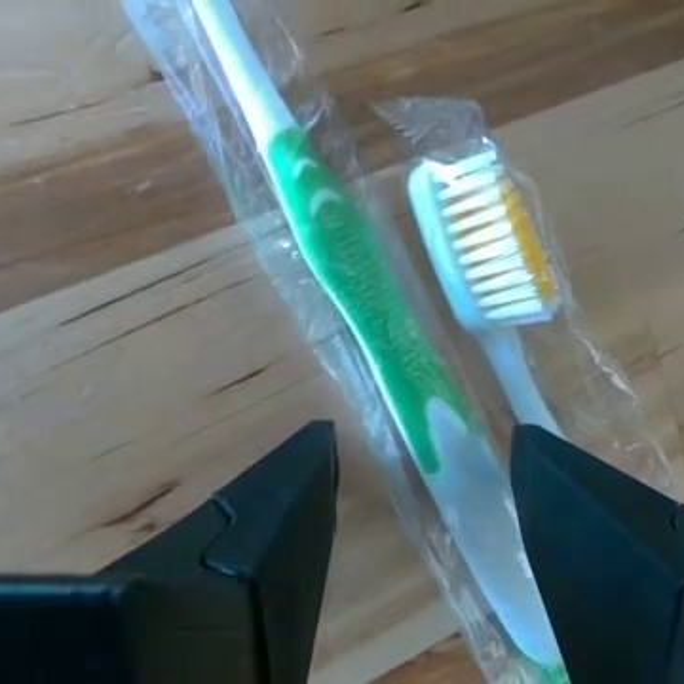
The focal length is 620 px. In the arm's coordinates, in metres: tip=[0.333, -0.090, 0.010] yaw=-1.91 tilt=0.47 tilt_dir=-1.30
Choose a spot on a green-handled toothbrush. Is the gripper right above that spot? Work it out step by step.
Green-handled toothbrush: pixel (350, 306)
Spot straight below the gripper: (420, 454)
Gap right in the image: about -0.013 m
Gap up in the image: about 0.026 m
Image right, in the arm's axes = (cos(yaw), sin(yaw)) = (cos(-1.91), sin(-1.91)) = (-0.333, -0.943)
Image up, in the arm's axes = (-sin(yaw), cos(yaw)) = (0.943, -0.333)
Move = gap right * image right + gap up * image up = -0.013 * (-0.333, -0.943) + 0.026 * (0.943, -0.333) = (0.029, 0.004) m
Target = tip + move = (0.333, -0.090) + (0.029, 0.004) = (0.362, -0.086) m
Length of the move = sqrt(0.029^2 + 0.004^2) = 0.029 m
Lined up (within 0.02 m)? 0.029 >= 0.02, so no
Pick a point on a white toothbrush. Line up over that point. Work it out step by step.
White toothbrush: pixel (493, 268)
Spot straight below the gripper: (420, 454)
Gap right in the image: about 0.009 m
Gap up in the image: about 0.033 m
Image right, in the arm's axes = (cos(yaw), sin(yaw)) = (cos(-1.91), sin(-1.91)) = (-0.333, -0.943)
Image up, in the arm's axes = (-sin(yaw), cos(yaw)) = (0.943, -0.333)
Move = gap right * image right + gap up * image up = 0.009 * (-0.333, -0.943) + 0.033 * (0.943, -0.333) = (0.028, -0.019) m
Target = tip + move = (0.333, -0.090) + (0.028, -0.019) = (0.361, -0.109) m
Length of the move = sqrt(0.028^2 + (-0.019)^2) = 0.034 m
Lined up to begin with (within 0.02 m)? 0.034 >= 0.02, so no
